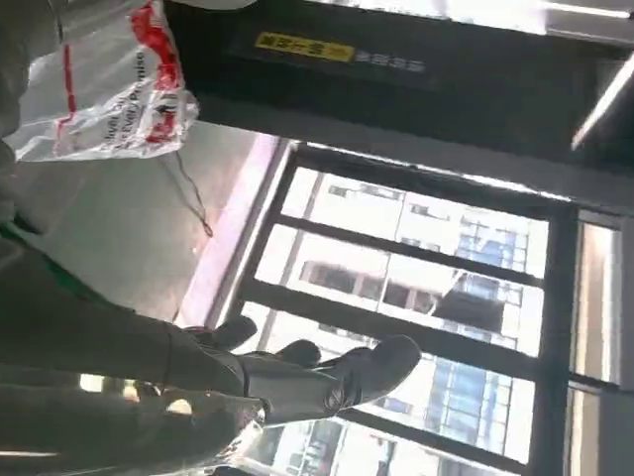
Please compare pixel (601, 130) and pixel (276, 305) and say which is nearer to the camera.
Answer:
I'd say pixel (601, 130).
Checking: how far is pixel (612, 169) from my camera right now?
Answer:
10.5 in from the camera.
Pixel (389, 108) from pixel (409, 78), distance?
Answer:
1.4 in
